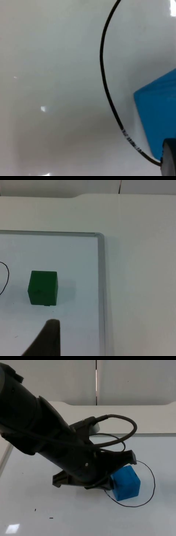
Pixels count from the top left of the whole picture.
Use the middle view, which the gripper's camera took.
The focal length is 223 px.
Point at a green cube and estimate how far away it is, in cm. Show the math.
Position in the image: (43, 287)
Edge pixels: (42, 305), (43, 270)
Span in pixels = √((43 - 42)² + (305 - 270)²) = 35 px
Actual span ≈ 6.6 cm
Depth = focal length · actual span / span in pixels = 223 · 6.6 / 35 = 42.1 cm
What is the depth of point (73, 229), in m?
0.60
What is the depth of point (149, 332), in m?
0.40
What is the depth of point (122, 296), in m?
0.45
